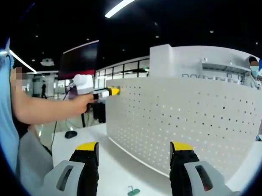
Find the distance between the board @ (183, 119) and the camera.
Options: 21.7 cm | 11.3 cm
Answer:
21.7 cm
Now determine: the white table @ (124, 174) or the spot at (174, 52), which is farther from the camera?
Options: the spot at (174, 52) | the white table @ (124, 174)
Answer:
the spot at (174, 52)
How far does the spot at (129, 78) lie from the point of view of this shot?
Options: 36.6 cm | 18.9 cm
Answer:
36.6 cm
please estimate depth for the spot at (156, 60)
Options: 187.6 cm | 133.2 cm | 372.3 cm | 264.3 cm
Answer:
264.3 cm
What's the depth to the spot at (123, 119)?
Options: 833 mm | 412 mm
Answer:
412 mm
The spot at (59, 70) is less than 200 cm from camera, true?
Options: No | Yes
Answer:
Yes
